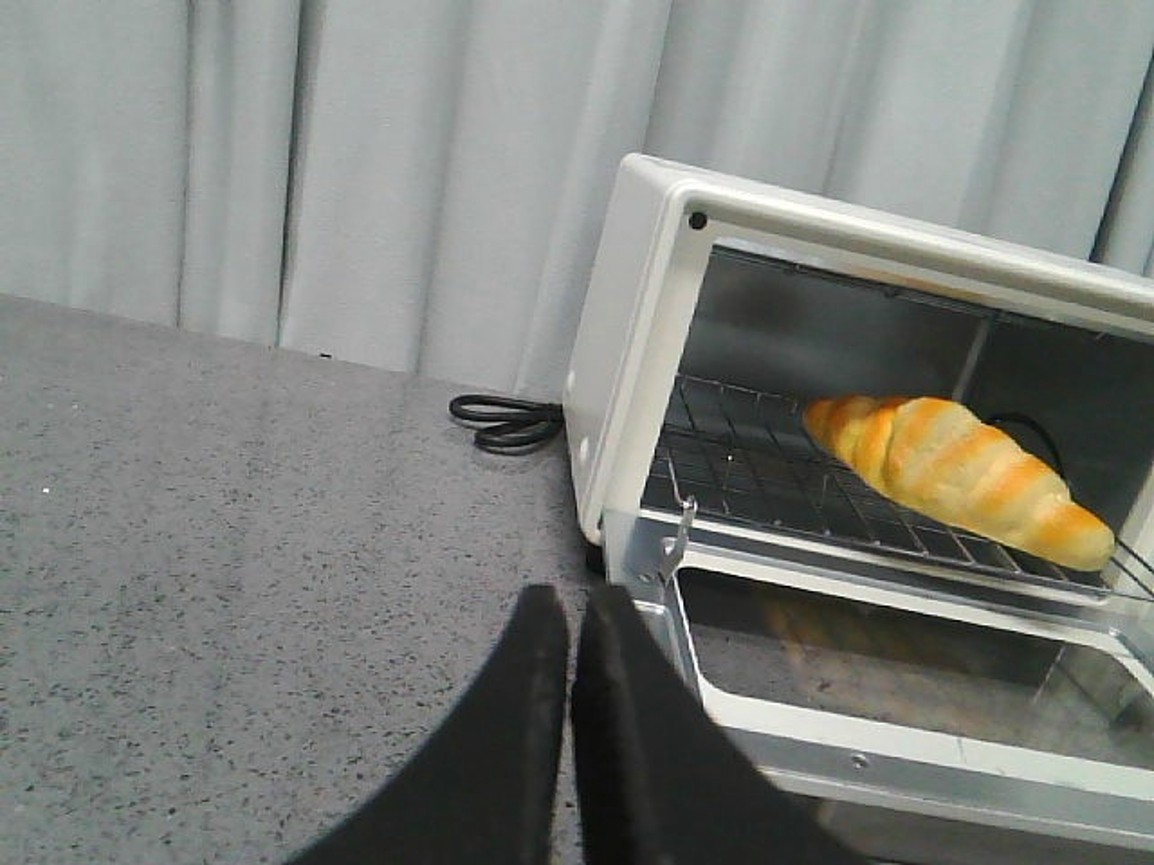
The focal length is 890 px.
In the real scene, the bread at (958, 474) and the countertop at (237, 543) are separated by 33.7 centimeters, point to point.
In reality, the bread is 5.5 centimeters wide.
